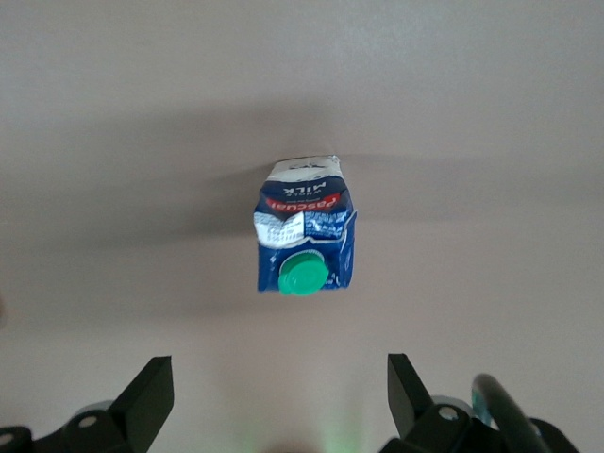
[request] In this picture, how far from the camera is the spot at (41, 66)?
[reply] It's roughly 384 millimetres from the lens.
[request] In this picture, how far from the camera is the spot at (178, 121)?
[reply] It's roughly 405 millimetres from the lens.
[request] In this picture, how far from the camera is the spot at (421, 32)?
[reply] It's roughly 369 millimetres from the lens.
[request] In this picture, how far from the camera is the spot at (6, 257)?
[reply] It's roughly 472 millimetres from the lens.
[request] In this picture, how far from the camera is the spot at (421, 59)?
[reply] It's roughly 378 millimetres from the lens.
